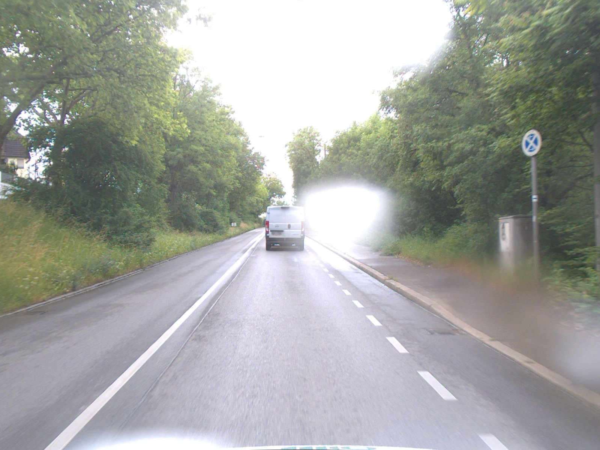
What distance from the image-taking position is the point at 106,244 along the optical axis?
2151cm

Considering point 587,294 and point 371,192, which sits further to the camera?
point 371,192

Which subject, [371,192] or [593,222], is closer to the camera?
[593,222]

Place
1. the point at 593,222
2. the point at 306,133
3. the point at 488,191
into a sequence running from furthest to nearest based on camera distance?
the point at 306,133
the point at 488,191
the point at 593,222

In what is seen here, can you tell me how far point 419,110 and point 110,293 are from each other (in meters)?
9.93

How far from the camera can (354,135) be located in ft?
138

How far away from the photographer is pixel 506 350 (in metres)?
7.53

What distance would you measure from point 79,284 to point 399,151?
1795 cm

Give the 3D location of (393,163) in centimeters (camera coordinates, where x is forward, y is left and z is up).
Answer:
(3197, -495, 311)

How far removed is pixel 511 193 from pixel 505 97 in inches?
144

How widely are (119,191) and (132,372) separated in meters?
19.4

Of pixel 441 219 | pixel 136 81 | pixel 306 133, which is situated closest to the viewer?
pixel 136 81

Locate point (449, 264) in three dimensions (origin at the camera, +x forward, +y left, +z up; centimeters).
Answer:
(1736, -427, -108)

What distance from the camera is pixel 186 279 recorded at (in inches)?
694

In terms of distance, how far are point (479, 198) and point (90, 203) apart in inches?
622

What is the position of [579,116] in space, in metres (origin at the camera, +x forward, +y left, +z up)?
(12.52, -5.77, 2.13)

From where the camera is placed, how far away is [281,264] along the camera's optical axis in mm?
22204

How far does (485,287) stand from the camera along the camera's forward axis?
1333 cm

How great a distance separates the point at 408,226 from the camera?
89.1 feet

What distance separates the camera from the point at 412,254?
21927 mm

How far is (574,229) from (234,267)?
1225 centimetres

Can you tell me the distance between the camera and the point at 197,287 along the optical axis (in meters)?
15.0
